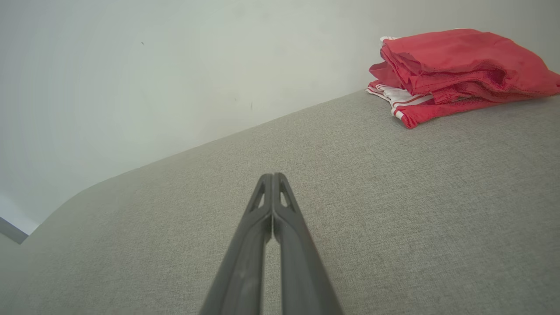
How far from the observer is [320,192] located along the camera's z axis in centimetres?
23.4

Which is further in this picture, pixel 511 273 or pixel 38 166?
pixel 38 166

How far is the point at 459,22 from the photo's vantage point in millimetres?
491

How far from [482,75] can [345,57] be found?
0.372 m

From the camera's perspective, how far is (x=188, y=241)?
0.799 ft

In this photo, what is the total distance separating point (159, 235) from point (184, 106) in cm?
46.2

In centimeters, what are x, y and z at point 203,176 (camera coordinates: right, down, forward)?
(-12.4, 0.5, 34.6)

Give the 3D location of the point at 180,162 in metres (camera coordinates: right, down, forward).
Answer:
(-0.201, -0.024, 0.433)

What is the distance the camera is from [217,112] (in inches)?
24.77

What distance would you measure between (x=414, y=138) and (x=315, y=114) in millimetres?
189

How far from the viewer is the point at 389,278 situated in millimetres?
154

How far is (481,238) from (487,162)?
0.087m

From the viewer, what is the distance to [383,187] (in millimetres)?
213

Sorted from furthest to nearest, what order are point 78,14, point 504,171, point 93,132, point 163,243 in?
point 93,132 > point 78,14 > point 163,243 > point 504,171

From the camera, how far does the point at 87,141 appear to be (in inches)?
26.83

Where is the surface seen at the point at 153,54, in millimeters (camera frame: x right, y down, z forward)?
(-327, -306, 544)

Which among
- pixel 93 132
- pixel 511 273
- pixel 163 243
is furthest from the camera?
pixel 93 132

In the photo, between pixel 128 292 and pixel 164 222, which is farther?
pixel 164 222

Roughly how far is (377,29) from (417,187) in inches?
19.08

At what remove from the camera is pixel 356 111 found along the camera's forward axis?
347mm

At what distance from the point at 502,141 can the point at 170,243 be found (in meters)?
0.372

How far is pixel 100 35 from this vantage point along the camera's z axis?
52.0 cm

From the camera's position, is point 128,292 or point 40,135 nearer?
point 128,292
